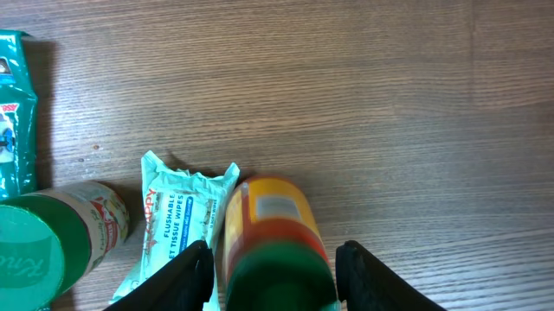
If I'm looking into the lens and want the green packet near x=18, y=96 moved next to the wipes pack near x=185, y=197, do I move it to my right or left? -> left
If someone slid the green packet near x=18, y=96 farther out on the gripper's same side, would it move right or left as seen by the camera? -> left
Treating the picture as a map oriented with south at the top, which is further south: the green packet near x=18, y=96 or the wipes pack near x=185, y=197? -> the green packet
